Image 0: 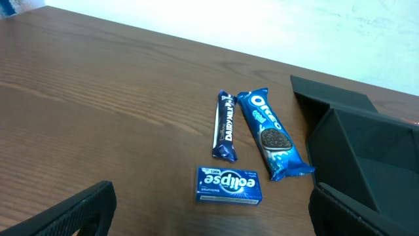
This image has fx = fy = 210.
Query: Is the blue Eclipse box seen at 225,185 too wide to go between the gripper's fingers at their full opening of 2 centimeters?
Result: Yes
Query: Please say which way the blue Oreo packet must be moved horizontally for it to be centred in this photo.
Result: Left
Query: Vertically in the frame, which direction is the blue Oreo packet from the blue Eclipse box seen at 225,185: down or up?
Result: Up
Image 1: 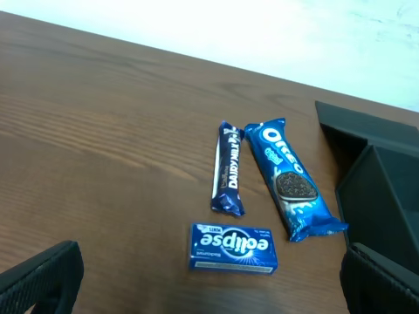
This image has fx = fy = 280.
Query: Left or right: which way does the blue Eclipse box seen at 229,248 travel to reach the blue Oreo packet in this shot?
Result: Right
